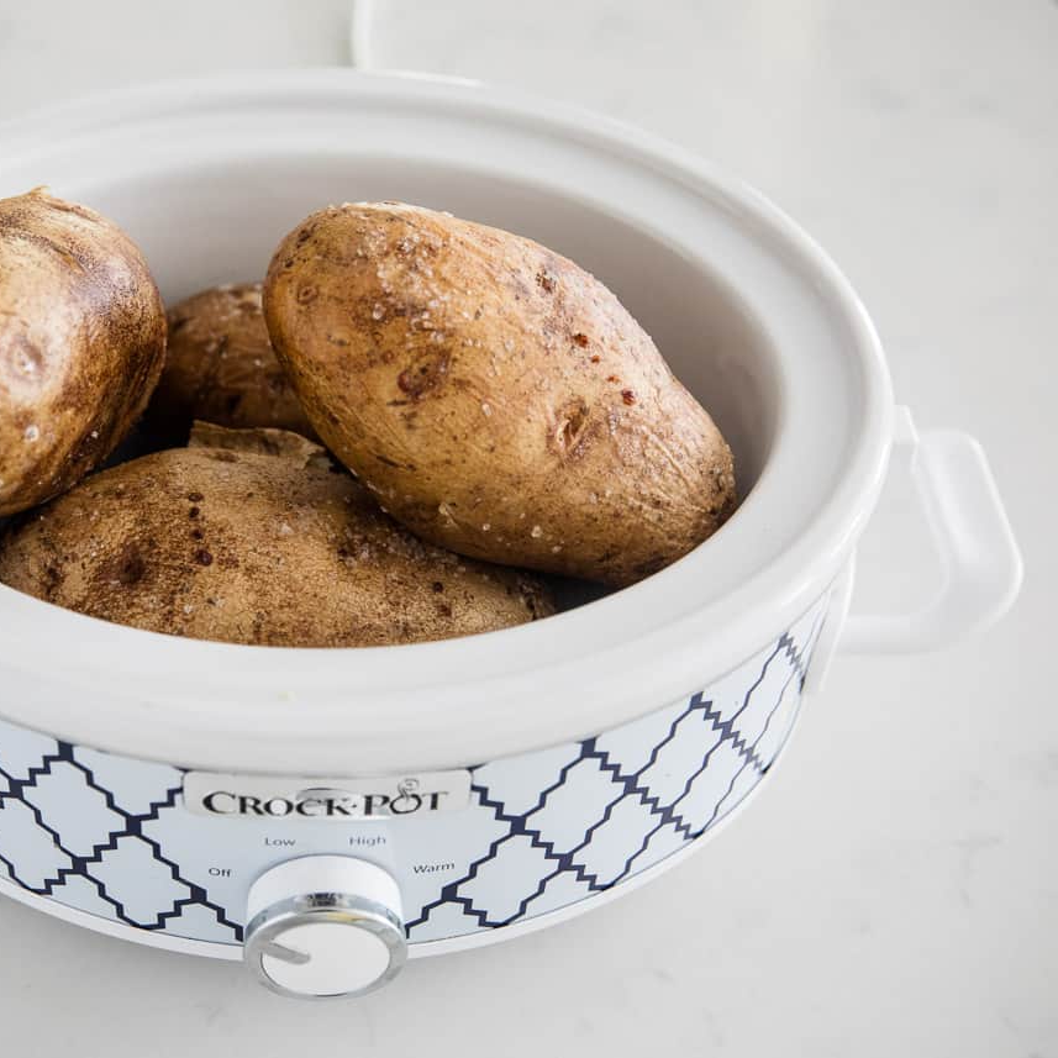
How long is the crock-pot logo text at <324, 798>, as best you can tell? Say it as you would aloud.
sixty-one millimetres

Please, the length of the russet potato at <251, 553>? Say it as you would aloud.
one hundred twenty-nine millimetres

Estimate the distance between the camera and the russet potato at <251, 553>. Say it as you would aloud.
five hundred twenty-nine millimetres

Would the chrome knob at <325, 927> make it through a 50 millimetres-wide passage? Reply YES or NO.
YES

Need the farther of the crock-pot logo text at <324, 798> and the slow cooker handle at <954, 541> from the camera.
the slow cooker handle

